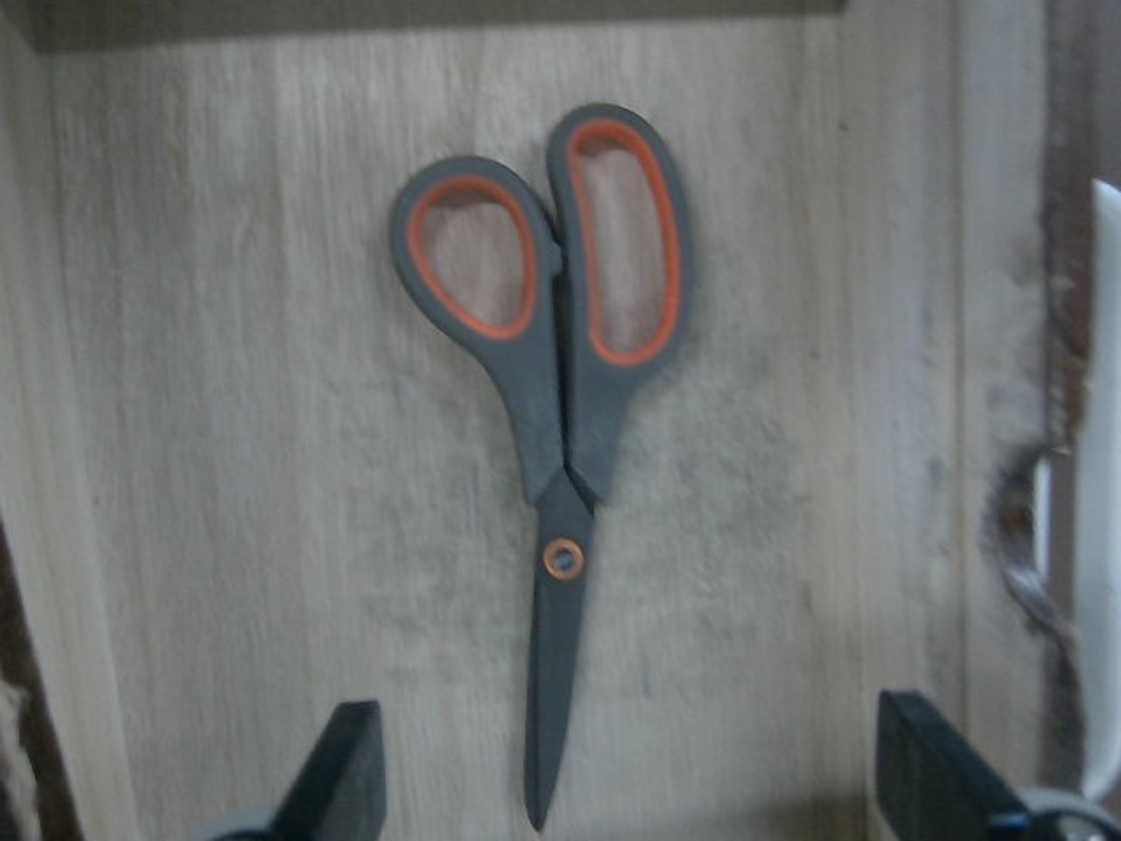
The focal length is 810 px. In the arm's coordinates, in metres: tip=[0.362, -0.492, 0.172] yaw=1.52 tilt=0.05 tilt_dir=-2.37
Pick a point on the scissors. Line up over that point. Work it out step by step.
Scissors: at (566, 381)
Spot straight below the gripper: (617, 611)
Error right in the picture ≈ -0.012 m
Error up in the picture ≈ 0.064 m
Picture right, in the arm's axes = (cos(yaw), sin(yaw)) = (cos(1.52), sin(1.52)) = (0.051, 0.999)
Picture up, in the arm's axes = (-sin(yaw), cos(yaw)) = (-0.999, 0.051)
Move = error right · picture right + error up · picture up = -0.012 · (0.051, 0.999) + 0.064 · (-0.999, 0.051) = (-0.065, -0.009) m
Goal = tip + move = (0.362, -0.492) + (-0.065, -0.009) = (0.297, -0.501) m
Length of the move = √((-0.065)² + (-0.009)²) = 0.066 m
Lined up to begin with (within 0.02 m)? 0.066 ≥ 0.02, so no
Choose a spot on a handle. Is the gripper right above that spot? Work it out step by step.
Handle: at (605, 372)
Spot straight below the gripper: (617, 611)
Error right in the picture ≈ -0.002 m
Error up in the picture ≈ 0.067 m
Picture right, in the arm's axes = (cos(yaw), sin(yaw)) = (cos(1.52), sin(1.52)) = (0.051, 0.999)
Picture up, in the arm's axes = (-sin(yaw), cos(yaw)) = (-0.999, 0.051)
Move = error right · picture right + error up · picture up = -0.002 · (0.051, 0.999) + 0.067 · (-0.999, 0.051) = (-0.067, 0.001) m
Goal = tip + move = (0.362, -0.492) + (-0.067, 0.001) = (0.295, -0.491) m
Length of the move = √((-0.067)² + 0.001²) = 0.067 m
Lined up (within 0.02 m)? 0.067 ≥ 0.02, so no
